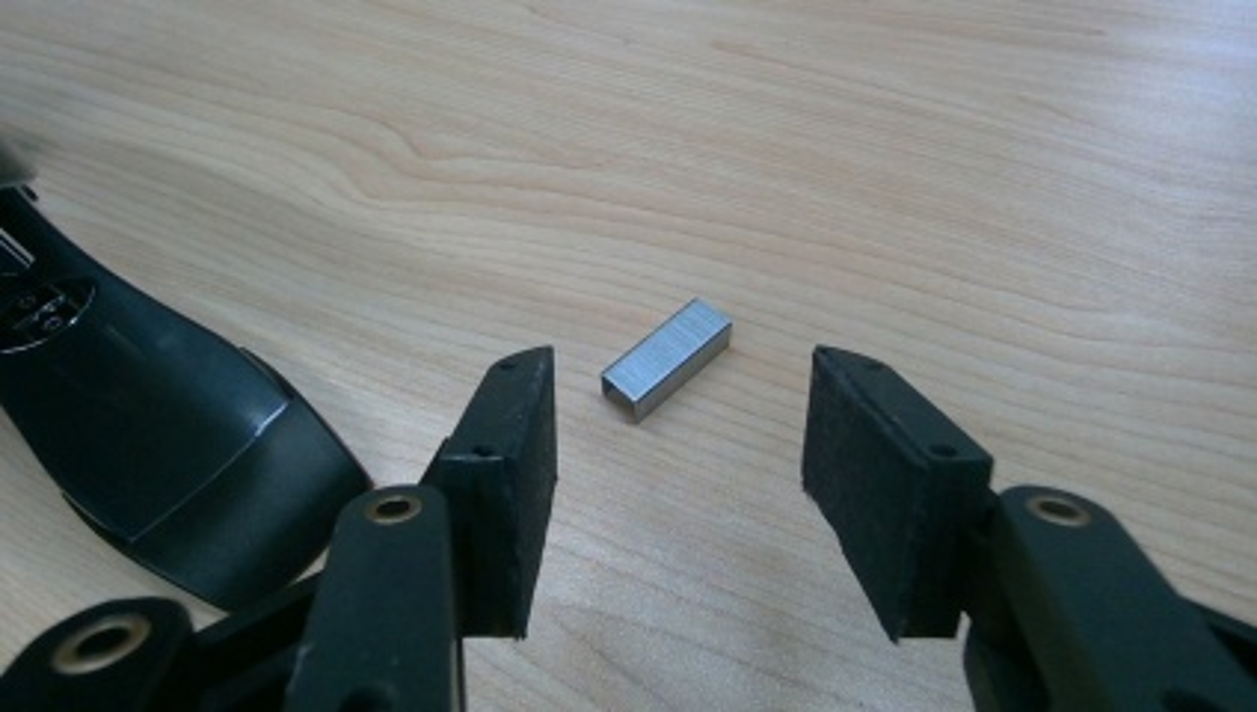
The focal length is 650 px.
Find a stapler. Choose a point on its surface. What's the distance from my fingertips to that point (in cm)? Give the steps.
Where the fingertips would meet: at (678, 393), depth: about 11.2 cm
Stapler: at (131, 431), depth: about 15.0 cm
Forward = object depth - fingertip depth = 15.0 - 11.2 = 3.8 cm
Right of the fingertips: about -12.5 cm
Down from the fingertips: about 1.1 cm
Total distance = sqrt(forward^2 + right^2 + down^2) = sqrt(3.8^2 + (-12.5)^2 + 1.1^2) = 13.1 cm
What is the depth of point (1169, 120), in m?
0.218
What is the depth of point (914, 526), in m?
0.071
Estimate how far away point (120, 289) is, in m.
0.180
